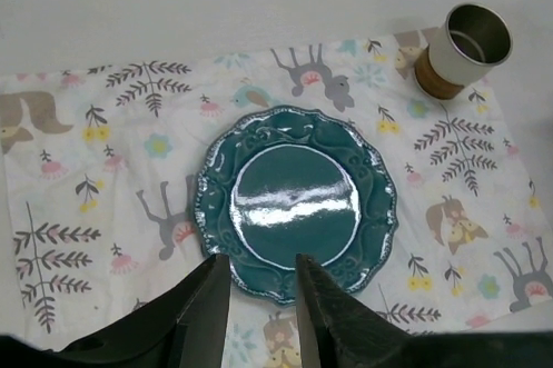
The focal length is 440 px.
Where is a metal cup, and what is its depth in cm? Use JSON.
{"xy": [472, 41], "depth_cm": 48.8}
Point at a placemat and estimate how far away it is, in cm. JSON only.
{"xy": [107, 141], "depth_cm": 42.4}
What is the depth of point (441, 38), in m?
0.46
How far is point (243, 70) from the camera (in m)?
0.47
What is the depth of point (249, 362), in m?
0.39
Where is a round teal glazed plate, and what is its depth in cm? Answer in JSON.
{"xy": [292, 185], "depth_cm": 44.3}
